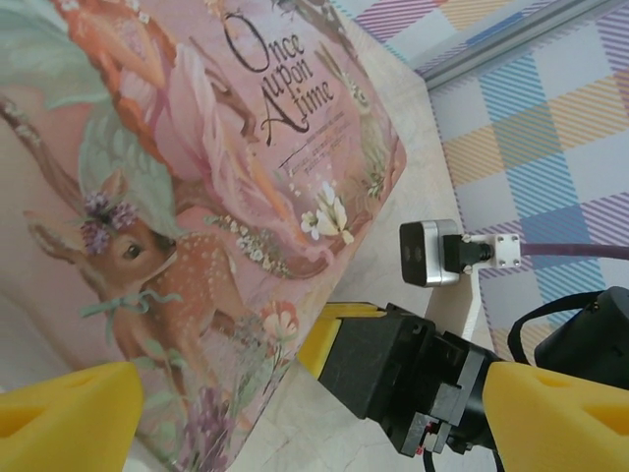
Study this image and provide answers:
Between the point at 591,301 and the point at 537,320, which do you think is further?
the point at 537,320

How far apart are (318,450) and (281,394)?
0.051m

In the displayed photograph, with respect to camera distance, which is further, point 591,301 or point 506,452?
point 591,301

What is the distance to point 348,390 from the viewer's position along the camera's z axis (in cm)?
20.9

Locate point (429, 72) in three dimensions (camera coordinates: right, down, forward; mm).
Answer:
(220, -300, 697)

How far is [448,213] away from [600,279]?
249 mm

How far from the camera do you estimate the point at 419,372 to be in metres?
0.213

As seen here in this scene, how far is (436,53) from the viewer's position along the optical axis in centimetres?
65.8

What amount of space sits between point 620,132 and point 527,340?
352mm

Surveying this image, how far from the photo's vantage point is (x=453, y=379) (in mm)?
196

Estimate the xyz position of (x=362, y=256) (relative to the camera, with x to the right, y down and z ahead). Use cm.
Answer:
(5.1, 1.8, 36.7)

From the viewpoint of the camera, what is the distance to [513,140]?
65.7 cm

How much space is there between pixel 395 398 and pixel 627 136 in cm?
59.6

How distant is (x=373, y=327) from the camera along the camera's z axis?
21.0cm

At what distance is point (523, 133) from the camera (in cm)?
64.8

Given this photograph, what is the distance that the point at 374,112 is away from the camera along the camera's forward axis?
0.822 ft

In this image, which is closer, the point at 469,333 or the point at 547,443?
the point at 547,443

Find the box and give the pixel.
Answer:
(198, 197)
